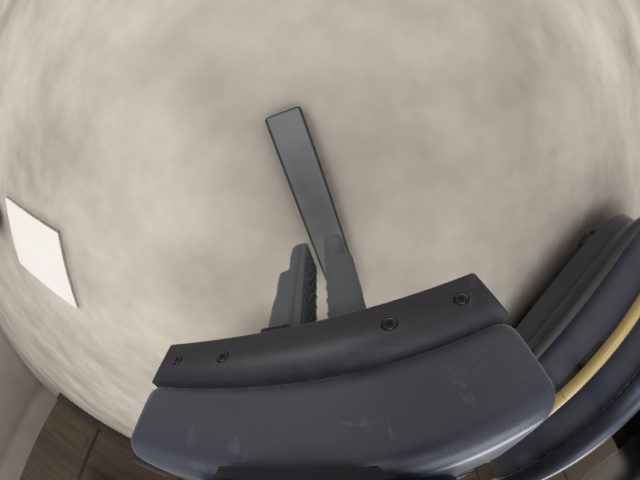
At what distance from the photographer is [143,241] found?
8.65 inches

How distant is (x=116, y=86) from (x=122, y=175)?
0.097m

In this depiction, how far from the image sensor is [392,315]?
0.060 meters

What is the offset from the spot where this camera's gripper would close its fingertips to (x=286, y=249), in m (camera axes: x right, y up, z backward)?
(-0.032, -0.001, -0.070)

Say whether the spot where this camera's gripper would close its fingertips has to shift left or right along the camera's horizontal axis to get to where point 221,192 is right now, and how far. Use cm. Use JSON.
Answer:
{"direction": "left", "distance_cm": 8.8}

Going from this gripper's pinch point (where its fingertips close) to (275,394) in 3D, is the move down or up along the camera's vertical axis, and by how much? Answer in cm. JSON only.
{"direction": "down", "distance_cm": 2.8}

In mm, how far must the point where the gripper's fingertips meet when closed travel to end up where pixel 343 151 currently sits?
89

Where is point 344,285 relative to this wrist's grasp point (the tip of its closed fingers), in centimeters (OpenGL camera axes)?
(1.0, -1.1, 5.7)

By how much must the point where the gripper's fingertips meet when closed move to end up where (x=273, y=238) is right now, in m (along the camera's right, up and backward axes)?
(-0.043, 0.009, -0.065)

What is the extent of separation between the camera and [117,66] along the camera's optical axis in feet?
0.444

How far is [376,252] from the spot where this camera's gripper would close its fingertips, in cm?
9.2

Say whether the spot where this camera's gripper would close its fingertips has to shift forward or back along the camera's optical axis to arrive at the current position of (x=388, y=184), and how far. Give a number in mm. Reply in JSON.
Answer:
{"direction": "forward", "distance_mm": 45}

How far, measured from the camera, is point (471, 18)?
125mm

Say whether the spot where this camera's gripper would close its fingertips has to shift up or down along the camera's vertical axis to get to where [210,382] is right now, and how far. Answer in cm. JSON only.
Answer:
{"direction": "down", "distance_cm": 3.3}

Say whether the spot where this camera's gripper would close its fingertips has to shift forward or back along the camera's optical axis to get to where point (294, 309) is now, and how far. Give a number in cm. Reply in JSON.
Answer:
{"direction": "back", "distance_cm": 5.9}

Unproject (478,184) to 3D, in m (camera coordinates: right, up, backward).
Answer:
(0.157, 0.055, -0.199)

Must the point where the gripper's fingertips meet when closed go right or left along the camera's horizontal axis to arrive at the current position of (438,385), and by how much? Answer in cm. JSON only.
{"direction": "right", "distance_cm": 2.3}

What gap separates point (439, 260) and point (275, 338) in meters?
0.220

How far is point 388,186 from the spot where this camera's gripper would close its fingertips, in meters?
0.093

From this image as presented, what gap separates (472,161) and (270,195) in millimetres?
192
